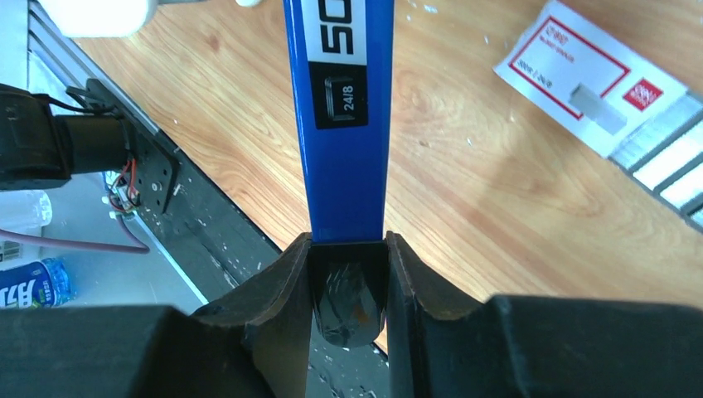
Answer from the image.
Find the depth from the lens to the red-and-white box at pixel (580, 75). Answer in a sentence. The estimated depth of the red-and-white box at pixel (580, 75) from the camera is 15.9 cm.
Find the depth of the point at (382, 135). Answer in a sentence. The estimated depth of the point at (382, 135) from the camera is 9.8 cm.
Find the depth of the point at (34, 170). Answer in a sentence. The estimated depth of the point at (34, 170) from the camera is 31.6 cm.
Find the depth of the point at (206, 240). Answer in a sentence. The estimated depth of the point at (206, 240) from the camera is 36.3 cm.
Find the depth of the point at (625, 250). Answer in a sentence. The estimated depth of the point at (625, 250) from the camera is 17.0 cm.
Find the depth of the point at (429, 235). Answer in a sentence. The estimated depth of the point at (429, 235) from the camera is 22.7 cm.
